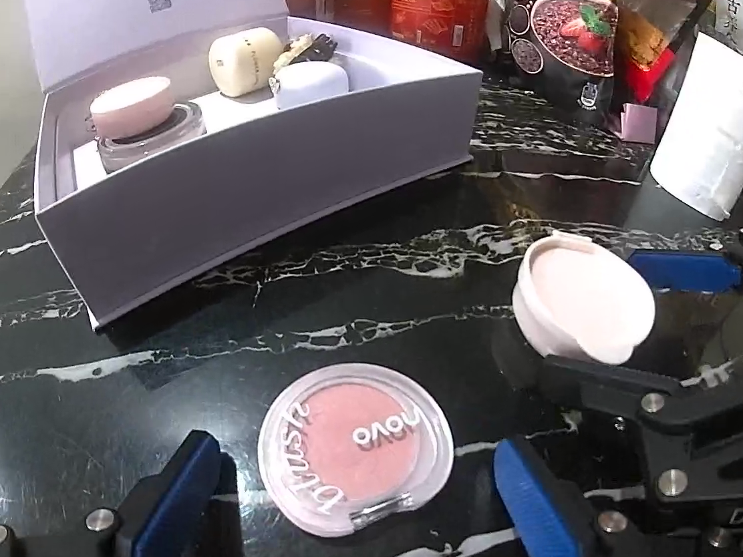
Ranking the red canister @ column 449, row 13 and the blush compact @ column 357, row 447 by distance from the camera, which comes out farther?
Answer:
I think the red canister.
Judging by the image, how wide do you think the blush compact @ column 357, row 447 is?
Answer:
The blush compact @ column 357, row 447: about 0.058 m.
